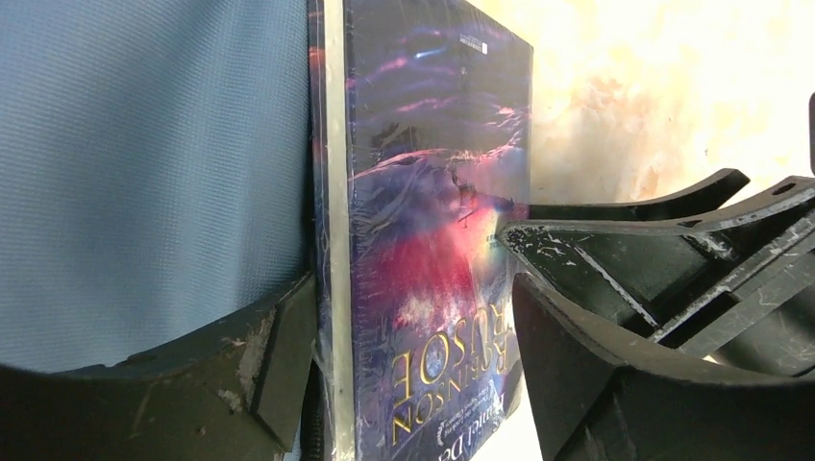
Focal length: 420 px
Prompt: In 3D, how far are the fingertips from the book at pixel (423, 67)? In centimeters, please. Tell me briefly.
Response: About 7.9 centimeters from the book at pixel (423, 67).

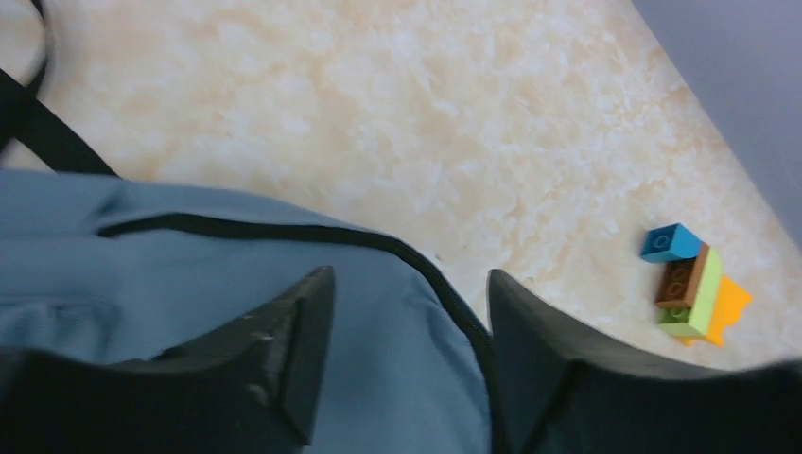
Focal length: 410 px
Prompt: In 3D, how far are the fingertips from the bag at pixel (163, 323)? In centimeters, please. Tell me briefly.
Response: About 10.5 centimeters from the bag at pixel (163, 323).

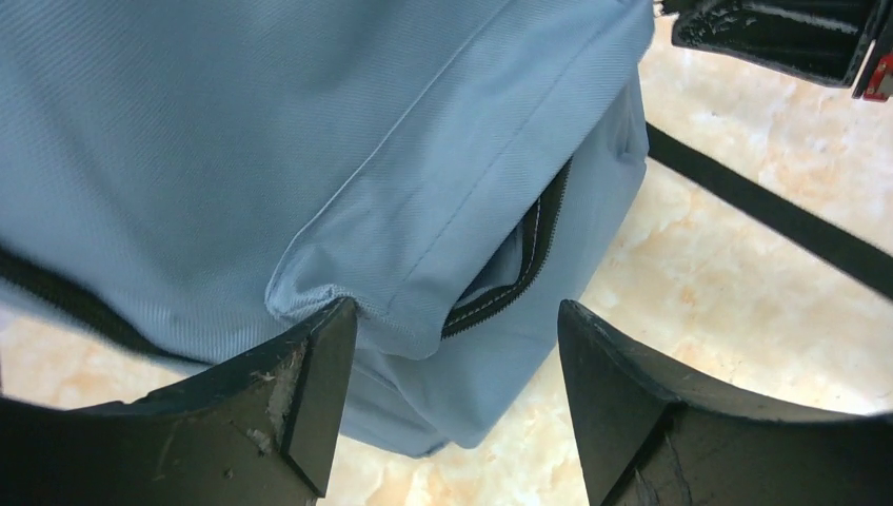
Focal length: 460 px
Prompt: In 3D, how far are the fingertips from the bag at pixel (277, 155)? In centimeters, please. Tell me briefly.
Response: About 8.1 centimeters from the bag at pixel (277, 155).

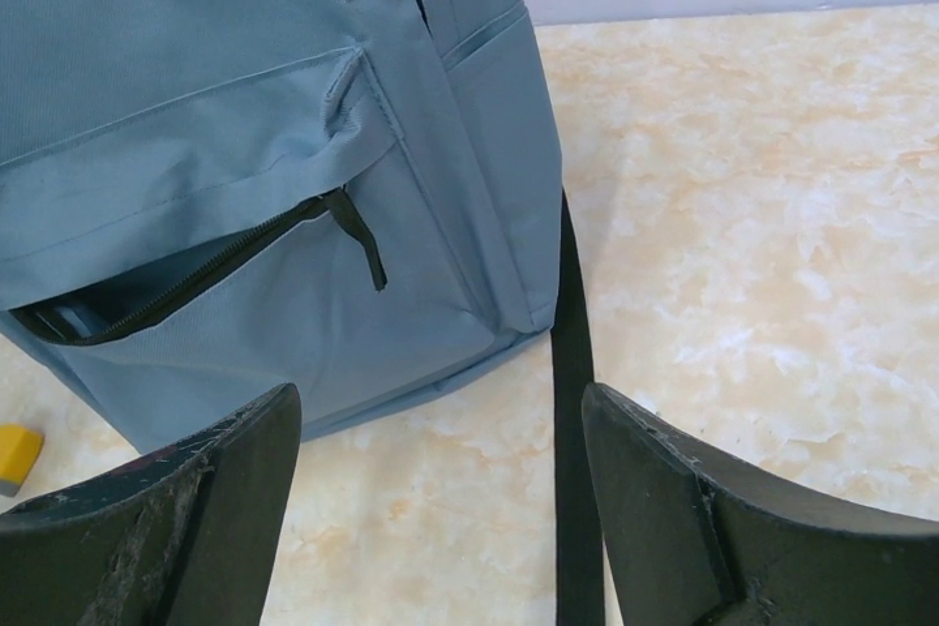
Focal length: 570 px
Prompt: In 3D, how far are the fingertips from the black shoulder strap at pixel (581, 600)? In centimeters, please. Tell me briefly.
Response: About 21.0 centimeters from the black shoulder strap at pixel (581, 600).

